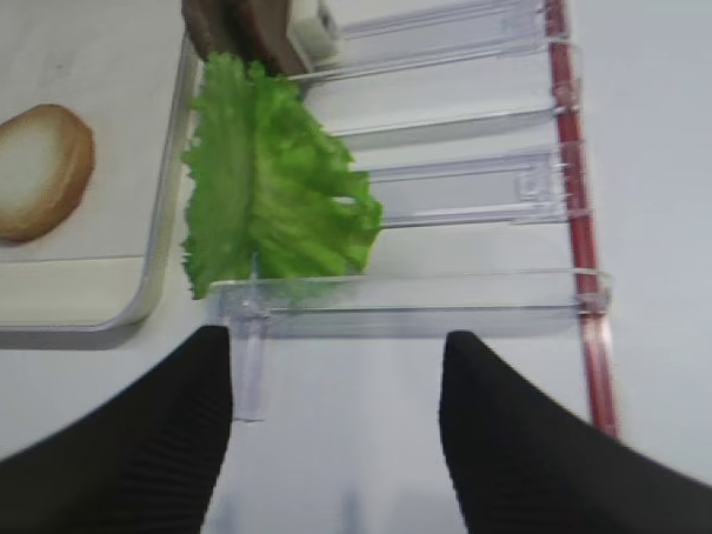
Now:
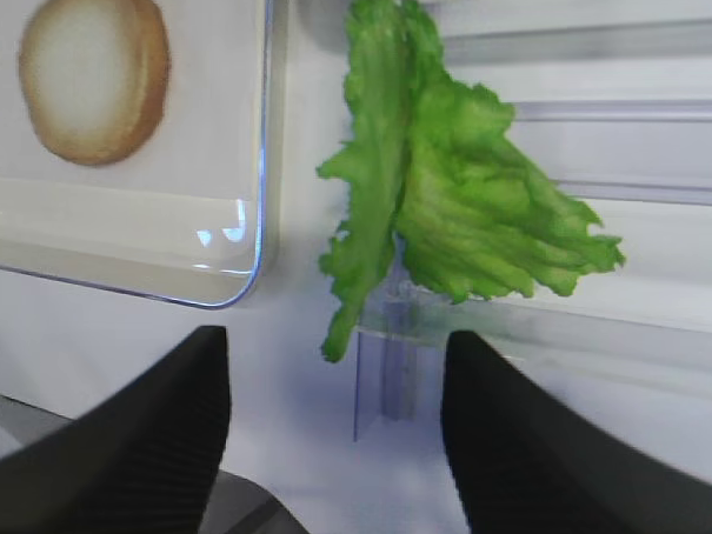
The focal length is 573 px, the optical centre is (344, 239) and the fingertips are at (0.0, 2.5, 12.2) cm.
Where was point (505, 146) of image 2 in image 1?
[300, 112]
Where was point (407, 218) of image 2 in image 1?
[256, 215]
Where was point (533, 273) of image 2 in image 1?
[342, 252]
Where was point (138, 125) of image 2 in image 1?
[59, 202]
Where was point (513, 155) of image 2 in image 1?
[303, 117]
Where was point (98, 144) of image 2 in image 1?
[21, 217]
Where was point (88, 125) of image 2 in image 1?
[16, 205]
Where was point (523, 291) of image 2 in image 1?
[338, 273]
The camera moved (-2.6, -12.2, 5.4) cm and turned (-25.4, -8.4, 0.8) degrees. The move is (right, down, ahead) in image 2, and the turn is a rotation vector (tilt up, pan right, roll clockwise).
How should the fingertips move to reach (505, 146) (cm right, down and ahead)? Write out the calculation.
In image 1: (300, 112)
Lens distortion: small
Without the rotation = (300, 112) rotated by (25.4, 8.4, -0.8) degrees = (381, -207)
Parallax in y = -207 − 146 = -353 px
Pixels from centre = -207 − 239 = -446 px
Depth = (focal length × move down − pixels from centre × move ahead) ÷ parallax = (573 × (-12.2) − (-446) × 5.4) ÷ (-353) = (-6990.6 − (-2408.4)) ÷ (-353) = -4582.2 ÷ (-353) = 13.0 cm
Right of the camera = (x − centre x) × depth ÷ focal length = (505 − 344) × 13.0 ÷ 573 = 3.7 cm
Down from the camera = (y − centre y) × depth ÷ focal length = (146 − 239) × 13.0 ÷ 573 = -2.1 cm
Offset = (right, down, depth) − fingertips = (3.7, -2.1, 13.0) − (0.0, 2.5, 12.2) = (3.7, -4.6, 0.8) cm
If I closed now, would that point be between the fingertips? no
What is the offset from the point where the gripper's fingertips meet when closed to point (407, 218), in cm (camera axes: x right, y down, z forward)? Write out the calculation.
In image 1: (256, 215)
Lens distortion: small
Without the rotation = (256, 215) rotated by (25.4, 8.4, -0.8) degrees = (334, -61)
Parallax in y = -61 − 218 = -279 px
Pixels from centre = -61 − 239 = -300 px
Depth = (focal length × move down − pixels from centre × move ahead) ÷ parallax = (573 × (-12.2) − (-300) × 5.4) ÷ (-279) = (-6990.6 − (-1620)) ÷ (-279) = -5370.6 ÷ (-279) = 19.2 cm
Right of the camera = (x − centre x) × depth ÷ focal length = (407 − 344) × 19.2 ÷ 573 = 2.1 cm
Down from the camera = (y − centre y) × depth ÷ focal length = (218 − 239) × 19.2 ÷ 573 = -0.7 cm
Offset = (right, down, depth) − fingertips = (2.1, -0.7, 19.2) − (0.0, 2.5, 12.2) = (2.1, -3.2, 7.0) cm
If I closed now, would that point be between the fingertips? no
